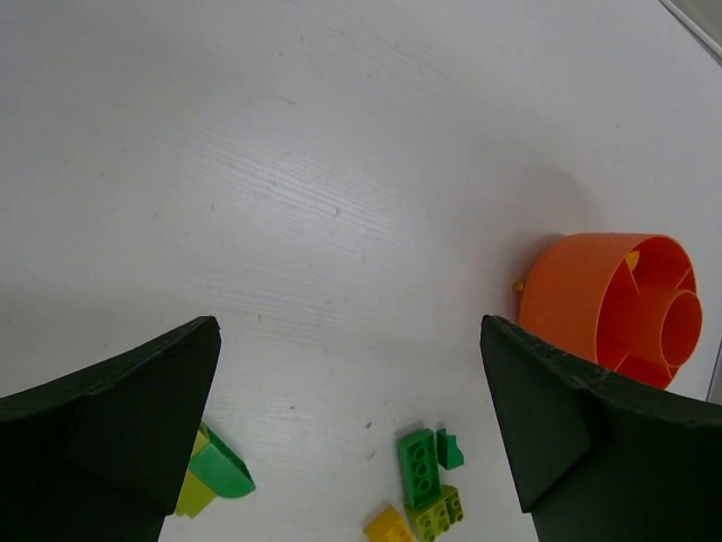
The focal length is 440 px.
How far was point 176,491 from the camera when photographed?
0.119 meters

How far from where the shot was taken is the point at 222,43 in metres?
0.272

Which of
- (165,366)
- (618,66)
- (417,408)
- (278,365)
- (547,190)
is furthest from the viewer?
(618,66)

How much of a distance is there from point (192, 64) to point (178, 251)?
11.3cm

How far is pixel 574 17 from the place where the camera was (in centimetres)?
41.5

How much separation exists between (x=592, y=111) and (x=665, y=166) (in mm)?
148

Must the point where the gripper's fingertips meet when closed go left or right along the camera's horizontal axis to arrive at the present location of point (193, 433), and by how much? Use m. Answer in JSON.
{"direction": "left", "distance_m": 0.045}

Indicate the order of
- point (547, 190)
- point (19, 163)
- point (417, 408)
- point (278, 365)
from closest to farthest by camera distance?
point (19, 163)
point (278, 365)
point (417, 408)
point (547, 190)

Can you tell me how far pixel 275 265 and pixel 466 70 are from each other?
0.739ft

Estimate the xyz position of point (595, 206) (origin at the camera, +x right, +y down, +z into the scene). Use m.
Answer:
(0.243, -0.075, 0.461)

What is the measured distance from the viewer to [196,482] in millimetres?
266

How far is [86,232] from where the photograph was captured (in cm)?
25.0

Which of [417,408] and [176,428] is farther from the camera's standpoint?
[417,408]

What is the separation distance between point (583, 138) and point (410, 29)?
22.0cm

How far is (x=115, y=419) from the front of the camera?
0.090 meters

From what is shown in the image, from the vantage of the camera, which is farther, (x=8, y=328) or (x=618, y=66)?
(x=618, y=66)

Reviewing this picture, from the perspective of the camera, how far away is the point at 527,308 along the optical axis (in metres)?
0.399

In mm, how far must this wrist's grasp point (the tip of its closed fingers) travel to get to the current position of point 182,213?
172

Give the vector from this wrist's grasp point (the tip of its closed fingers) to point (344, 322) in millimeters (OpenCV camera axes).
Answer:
(-9, 18, 187)

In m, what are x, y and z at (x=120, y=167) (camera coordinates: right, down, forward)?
(-0.142, -0.064, 0.254)

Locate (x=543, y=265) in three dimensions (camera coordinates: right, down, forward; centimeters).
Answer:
(16.2, -1.0, 39.9)

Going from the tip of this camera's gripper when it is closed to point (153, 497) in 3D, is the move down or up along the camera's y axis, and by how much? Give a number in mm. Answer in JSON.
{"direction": "down", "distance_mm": 37}

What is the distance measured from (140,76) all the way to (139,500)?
24.0cm

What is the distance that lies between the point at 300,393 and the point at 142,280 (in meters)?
0.135

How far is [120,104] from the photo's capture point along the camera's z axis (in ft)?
0.821

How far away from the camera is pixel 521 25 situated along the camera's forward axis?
384mm

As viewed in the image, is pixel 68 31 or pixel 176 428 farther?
pixel 68 31
